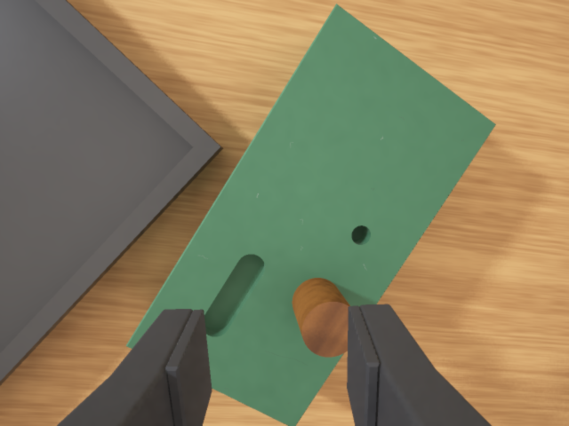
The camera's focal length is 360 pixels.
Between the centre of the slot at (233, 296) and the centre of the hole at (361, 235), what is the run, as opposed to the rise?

52 millimeters.

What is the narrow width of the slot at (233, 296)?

10 millimeters.

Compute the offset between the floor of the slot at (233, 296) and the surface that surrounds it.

6 millimeters.

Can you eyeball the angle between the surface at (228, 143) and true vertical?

90°.

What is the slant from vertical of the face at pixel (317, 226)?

90°.

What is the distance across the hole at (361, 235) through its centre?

7 millimeters.

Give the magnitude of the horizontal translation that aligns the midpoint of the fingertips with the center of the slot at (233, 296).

13 millimeters.

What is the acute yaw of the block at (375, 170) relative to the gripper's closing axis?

56°.

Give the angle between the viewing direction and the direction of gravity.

11°.

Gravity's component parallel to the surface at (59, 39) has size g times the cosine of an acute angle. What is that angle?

90°.

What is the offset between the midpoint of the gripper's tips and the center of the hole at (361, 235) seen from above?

39 millimeters.

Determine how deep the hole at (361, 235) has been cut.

8 millimeters.

